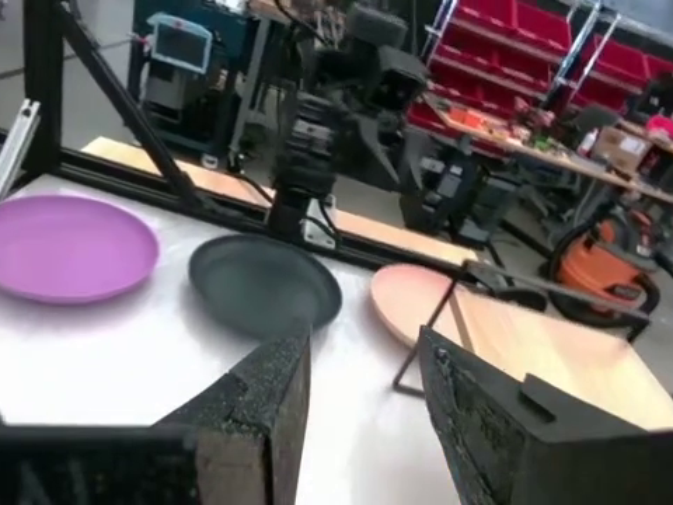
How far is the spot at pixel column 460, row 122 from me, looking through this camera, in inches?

108.2 inches.

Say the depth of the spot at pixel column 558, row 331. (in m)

0.429 meters.

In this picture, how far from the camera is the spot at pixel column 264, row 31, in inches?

92.4 inches.

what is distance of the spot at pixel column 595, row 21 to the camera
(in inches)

134.6 inches.

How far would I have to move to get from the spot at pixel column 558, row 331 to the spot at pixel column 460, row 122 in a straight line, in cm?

252.6 centimeters.

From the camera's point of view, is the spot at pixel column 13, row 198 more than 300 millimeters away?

Yes.

